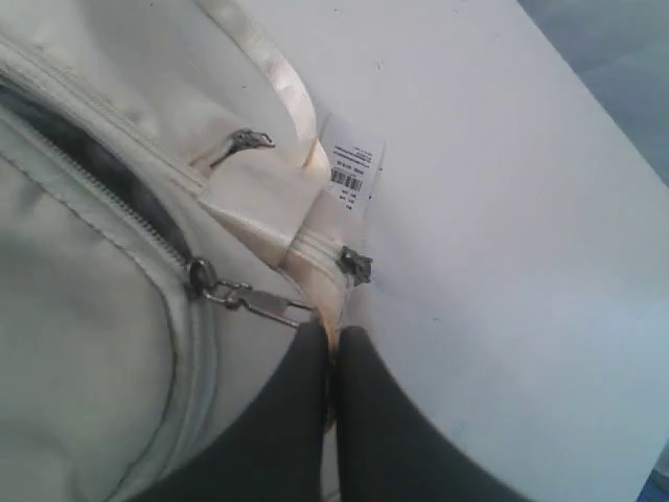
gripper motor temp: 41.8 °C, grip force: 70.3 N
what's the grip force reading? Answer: The grip force reads 70.3 N.
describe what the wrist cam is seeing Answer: A pale fabric item, possibly a bag, with an open zipper and a metal pull lies on a white surface. A strap with metal hardware runs across it, and a white label with a barcode sticks out beside the strap. Dark gripper fingers come in from the bottom edge.
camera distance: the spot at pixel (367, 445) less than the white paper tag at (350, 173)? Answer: yes
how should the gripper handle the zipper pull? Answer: Pinch the pull tab lightly and draw it along the line of the zipper so the fabric doesn't snag.
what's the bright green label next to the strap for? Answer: The label is white, with a barcode.
